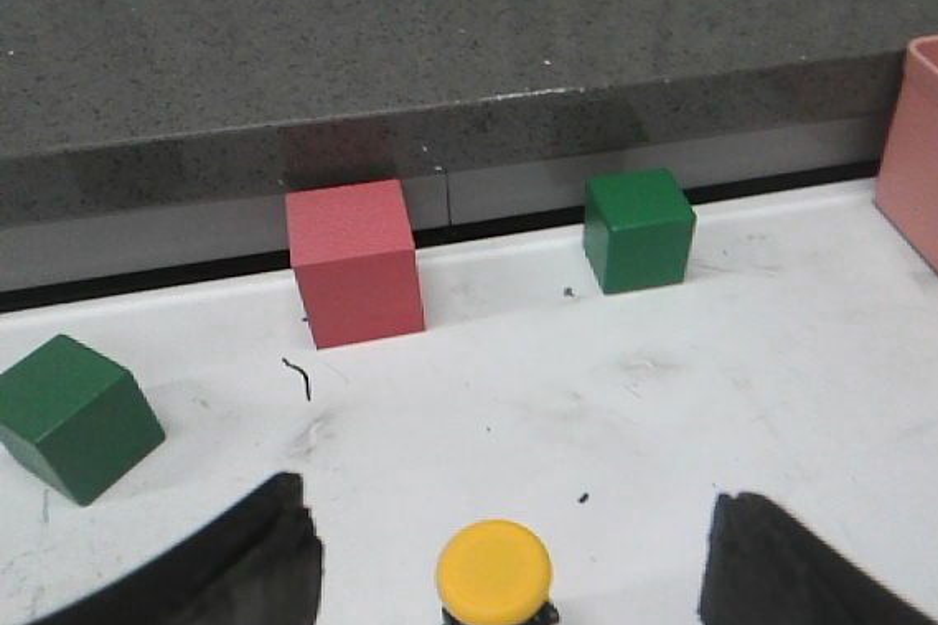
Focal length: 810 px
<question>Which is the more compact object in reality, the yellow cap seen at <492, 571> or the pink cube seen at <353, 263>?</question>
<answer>the yellow cap</answer>
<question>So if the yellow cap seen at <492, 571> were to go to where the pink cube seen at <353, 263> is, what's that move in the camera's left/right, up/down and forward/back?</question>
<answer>left: 7.4 cm / up: 11.5 cm / forward: 13.2 cm</answer>
